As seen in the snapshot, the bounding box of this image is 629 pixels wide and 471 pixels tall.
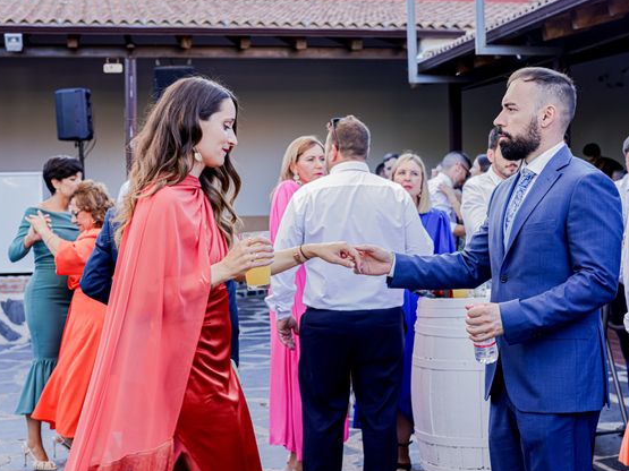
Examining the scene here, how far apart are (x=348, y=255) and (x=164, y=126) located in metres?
0.96

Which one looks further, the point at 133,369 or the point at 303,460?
the point at 303,460

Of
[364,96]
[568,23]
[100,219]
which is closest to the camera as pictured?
[100,219]

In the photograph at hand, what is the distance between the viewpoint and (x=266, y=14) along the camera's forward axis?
15.2 meters

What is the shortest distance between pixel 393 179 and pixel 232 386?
281cm

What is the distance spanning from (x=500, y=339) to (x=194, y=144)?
1.20 meters

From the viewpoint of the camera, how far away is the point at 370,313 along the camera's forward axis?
453 cm

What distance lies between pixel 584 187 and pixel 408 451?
2981mm

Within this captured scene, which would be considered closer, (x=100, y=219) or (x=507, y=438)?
(x=507, y=438)

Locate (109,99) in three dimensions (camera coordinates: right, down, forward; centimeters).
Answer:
(-351, -233, 1635)

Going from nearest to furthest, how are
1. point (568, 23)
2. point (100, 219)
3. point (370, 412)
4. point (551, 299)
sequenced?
point (551, 299), point (370, 412), point (100, 219), point (568, 23)

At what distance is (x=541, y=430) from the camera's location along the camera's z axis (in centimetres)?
299

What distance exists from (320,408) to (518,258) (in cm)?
185

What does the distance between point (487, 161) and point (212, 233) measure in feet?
16.1

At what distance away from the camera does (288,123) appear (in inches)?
657

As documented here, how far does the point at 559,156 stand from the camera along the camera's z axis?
3.07 m

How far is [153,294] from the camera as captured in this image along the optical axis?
2909 millimetres

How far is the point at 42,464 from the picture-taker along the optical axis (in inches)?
227

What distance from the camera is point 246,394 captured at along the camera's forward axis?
777 centimetres

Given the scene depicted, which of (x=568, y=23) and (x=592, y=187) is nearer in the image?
(x=592, y=187)

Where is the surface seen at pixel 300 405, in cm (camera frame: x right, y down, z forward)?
(-7, 93, 523)

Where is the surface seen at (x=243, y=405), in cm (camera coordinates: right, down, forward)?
(-23, 56, 314)

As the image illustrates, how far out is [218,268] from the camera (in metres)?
3.02
